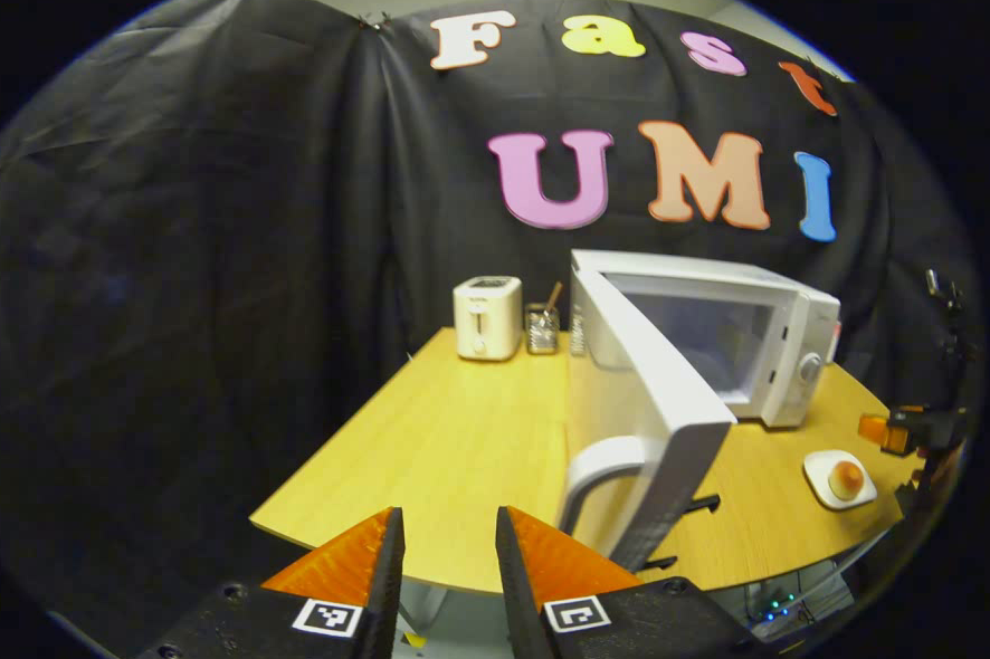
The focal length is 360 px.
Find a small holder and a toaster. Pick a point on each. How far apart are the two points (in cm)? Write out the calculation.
Small holder: pixel (541, 327), depth: about 75.9 cm
Toaster: pixel (487, 317), depth: about 69.9 cm
Offset across the image: about 12.7 cm
Depth offset = 75.9 - 69.9 = 6.0 cm
Straight-line distance = sqrt(offset across the image^2 + depth offset^2) = sqrt(12.7^2 + 6.0^2) = 14.0 cm
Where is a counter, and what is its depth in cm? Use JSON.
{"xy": [426, 452], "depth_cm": 44.6}
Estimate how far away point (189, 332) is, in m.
0.485
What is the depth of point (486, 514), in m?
0.339
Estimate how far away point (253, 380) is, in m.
0.620
